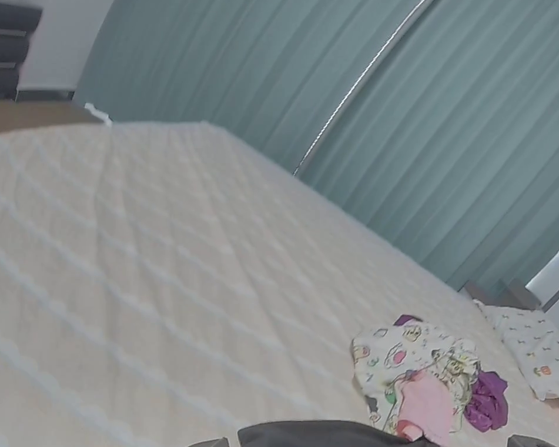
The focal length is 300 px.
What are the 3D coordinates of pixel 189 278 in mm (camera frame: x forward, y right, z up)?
(479, -142, -81)

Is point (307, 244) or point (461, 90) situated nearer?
point (307, 244)

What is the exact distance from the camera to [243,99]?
5.679ft

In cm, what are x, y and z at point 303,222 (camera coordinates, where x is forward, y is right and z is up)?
(97.6, 7.4, 0.5)

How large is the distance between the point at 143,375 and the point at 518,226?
6.498ft

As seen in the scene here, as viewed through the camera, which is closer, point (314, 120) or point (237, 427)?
point (237, 427)

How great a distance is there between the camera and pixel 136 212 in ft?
1.826

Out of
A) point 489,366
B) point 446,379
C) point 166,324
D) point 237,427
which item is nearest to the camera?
point 237,427

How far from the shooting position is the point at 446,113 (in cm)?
147.7

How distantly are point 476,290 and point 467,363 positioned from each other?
4.629 ft

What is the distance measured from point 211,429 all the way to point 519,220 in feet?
6.368

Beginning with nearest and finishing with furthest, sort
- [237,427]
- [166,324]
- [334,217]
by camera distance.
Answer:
[237,427]
[166,324]
[334,217]

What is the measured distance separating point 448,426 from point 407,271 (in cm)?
84.4

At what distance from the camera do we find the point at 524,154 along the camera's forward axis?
1.393m

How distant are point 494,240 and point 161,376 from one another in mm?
1890

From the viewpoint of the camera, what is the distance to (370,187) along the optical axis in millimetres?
1683

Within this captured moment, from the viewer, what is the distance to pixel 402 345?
1.634 ft

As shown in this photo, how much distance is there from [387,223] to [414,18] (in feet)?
3.752

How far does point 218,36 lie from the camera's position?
1.677 metres

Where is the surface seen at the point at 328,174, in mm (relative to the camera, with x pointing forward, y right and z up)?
(1725, 267, 275)

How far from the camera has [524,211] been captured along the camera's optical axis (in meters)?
1.461

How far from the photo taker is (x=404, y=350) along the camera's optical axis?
0.490 m
